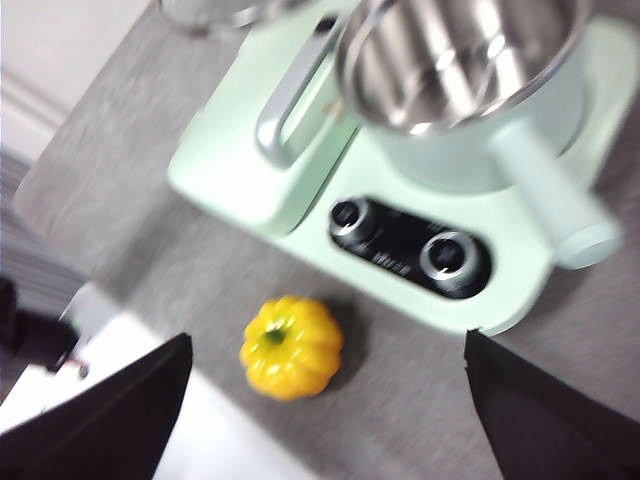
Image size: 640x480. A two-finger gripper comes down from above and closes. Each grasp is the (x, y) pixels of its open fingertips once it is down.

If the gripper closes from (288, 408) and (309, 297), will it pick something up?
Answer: Yes

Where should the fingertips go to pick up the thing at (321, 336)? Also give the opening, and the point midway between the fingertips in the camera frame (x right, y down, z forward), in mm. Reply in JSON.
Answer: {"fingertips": [[279, 404], [318, 298]], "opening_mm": 90, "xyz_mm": [-23, 92, 372]}

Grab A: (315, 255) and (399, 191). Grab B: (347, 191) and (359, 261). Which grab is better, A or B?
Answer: B

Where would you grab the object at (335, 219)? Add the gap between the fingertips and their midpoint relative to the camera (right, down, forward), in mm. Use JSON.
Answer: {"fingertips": [[323, 208], [391, 237]], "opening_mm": 69, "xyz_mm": [21, -13, 349]}

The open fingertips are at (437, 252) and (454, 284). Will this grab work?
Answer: No

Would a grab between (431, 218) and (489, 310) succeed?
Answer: No

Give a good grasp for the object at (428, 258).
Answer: [[415, 274], [494, 241]]

